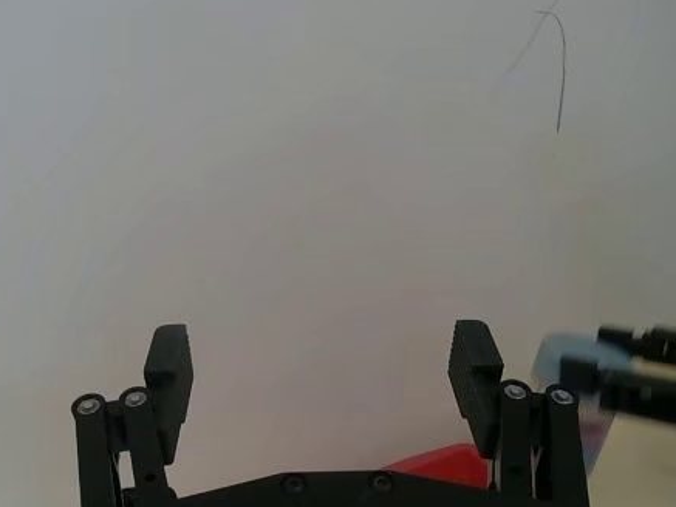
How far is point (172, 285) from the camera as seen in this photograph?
47.3 centimetres

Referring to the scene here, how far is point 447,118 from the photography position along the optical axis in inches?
20.78

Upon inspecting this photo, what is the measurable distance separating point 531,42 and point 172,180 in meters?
0.328

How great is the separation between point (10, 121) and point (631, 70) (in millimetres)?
540

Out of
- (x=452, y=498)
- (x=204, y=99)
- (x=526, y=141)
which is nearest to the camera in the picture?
(x=452, y=498)

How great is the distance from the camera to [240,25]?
439mm

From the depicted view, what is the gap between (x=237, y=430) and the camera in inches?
20.38

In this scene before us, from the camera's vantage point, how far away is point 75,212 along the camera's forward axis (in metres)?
0.424

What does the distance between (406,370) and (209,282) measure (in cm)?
22.0

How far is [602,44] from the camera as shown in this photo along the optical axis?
575mm

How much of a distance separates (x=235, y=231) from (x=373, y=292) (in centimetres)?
14.9

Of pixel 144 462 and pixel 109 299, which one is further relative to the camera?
pixel 109 299

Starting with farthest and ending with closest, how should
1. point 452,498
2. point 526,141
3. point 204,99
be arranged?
point 526,141, point 204,99, point 452,498

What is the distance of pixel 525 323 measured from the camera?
0.644 meters

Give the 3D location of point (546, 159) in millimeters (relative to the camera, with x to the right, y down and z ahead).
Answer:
(193, -86, 582)

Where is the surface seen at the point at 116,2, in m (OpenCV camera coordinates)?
(-0.146, -0.165, 0.402)

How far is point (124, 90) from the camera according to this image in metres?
0.418

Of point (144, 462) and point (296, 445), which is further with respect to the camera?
point (296, 445)

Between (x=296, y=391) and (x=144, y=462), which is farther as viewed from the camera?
(x=296, y=391)

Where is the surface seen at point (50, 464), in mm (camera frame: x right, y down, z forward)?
(-223, 163, 448)

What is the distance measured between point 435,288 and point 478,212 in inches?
3.19

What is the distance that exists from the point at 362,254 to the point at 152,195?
0.193 meters

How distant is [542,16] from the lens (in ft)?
1.771
